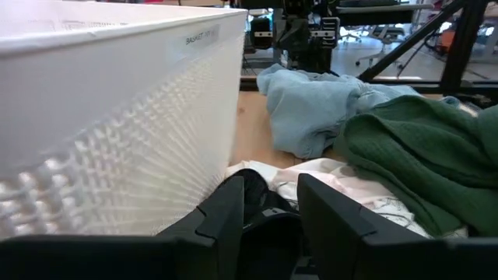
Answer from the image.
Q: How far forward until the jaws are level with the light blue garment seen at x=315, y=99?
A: 11.1 inches.
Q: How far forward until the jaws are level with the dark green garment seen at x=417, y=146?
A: 5.7 inches.
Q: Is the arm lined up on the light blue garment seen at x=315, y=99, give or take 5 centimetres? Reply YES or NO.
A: NO.
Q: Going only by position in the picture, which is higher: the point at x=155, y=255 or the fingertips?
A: The fingertips.
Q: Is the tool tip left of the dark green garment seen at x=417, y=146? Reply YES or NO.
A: YES.
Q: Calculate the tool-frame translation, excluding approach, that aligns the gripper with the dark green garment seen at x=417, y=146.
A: Right 6.4 inches / down 1.5 inches.
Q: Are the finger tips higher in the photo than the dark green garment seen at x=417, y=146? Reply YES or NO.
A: NO.
